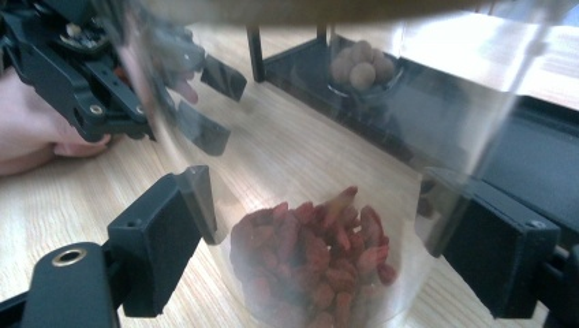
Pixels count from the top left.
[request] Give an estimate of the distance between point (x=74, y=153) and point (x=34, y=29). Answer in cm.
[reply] 9.0 cm
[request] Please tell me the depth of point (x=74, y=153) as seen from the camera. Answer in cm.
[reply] 21.9 cm
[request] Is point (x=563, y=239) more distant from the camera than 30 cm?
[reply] no
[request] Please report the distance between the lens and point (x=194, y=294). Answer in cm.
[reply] 15.2 cm
